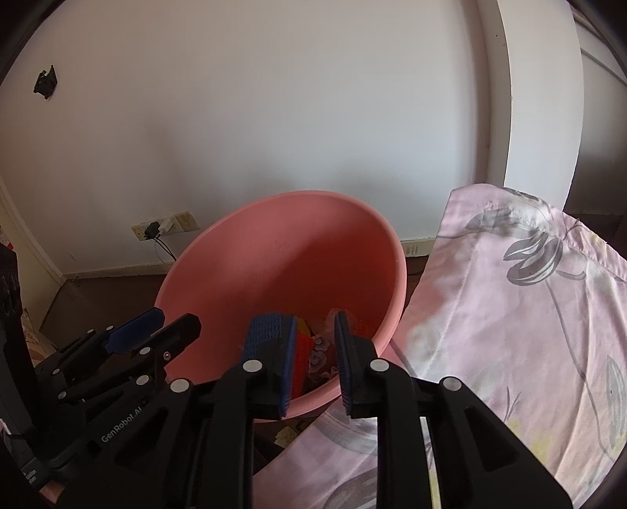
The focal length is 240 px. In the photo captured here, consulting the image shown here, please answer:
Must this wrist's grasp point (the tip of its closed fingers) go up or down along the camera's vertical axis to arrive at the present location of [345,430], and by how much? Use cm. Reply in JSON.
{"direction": "down", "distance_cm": 6.5}

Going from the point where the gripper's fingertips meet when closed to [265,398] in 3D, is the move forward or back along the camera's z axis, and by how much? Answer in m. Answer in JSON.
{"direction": "back", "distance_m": 0.062}

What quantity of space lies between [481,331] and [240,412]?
0.161 m

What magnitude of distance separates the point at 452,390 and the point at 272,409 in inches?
2.34

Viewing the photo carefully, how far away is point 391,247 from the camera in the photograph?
16.7 cm

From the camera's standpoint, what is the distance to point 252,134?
1.880ft

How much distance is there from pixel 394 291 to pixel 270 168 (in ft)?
1.984

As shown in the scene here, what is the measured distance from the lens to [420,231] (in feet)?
2.412

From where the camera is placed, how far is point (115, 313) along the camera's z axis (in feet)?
3.443

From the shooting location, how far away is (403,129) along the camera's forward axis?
50.7 cm

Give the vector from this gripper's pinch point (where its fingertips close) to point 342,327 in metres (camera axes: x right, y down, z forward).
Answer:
(0.011, -0.005, -0.023)

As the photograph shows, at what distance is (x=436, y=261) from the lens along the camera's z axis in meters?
0.188

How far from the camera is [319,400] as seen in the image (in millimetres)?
108

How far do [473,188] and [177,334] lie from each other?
290 mm

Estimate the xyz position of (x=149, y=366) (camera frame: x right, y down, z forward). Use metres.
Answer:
(-0.084, 0.054, 0.092)

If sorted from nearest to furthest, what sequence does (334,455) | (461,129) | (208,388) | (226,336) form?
(208,388) → (334,455) → (226,336) → (461,129)

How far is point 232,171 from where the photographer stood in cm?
66.6

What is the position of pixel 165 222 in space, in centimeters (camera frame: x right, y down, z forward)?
(-60.3, -14.2, 83.2)

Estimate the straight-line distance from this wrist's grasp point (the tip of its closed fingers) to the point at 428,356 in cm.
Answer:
7.7

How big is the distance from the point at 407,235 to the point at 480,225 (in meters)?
0.584

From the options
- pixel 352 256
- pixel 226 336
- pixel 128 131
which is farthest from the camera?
pixel 128 131

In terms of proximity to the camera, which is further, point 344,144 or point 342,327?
point 344,144

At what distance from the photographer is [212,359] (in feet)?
0.726

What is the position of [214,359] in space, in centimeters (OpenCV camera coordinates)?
(-10.7, 10.8, 22.7)

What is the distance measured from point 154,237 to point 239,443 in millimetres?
995

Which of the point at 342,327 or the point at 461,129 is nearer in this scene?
the point at 342,327

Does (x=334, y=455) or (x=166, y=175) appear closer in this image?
(x=334, y=455)
